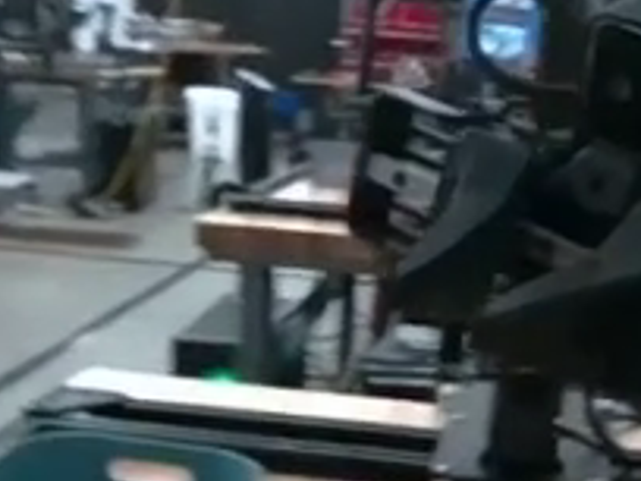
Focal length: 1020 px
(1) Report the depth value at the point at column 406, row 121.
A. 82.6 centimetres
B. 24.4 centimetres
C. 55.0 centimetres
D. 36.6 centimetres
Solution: D.
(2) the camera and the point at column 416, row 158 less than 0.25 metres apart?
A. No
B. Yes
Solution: A.
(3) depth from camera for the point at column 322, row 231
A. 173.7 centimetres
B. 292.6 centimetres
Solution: A.
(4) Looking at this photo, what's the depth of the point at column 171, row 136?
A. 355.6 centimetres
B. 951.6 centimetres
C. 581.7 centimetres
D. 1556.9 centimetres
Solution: C.
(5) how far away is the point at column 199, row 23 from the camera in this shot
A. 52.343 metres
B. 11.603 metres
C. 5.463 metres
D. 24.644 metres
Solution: C.
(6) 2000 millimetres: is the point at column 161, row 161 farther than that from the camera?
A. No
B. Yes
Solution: B.
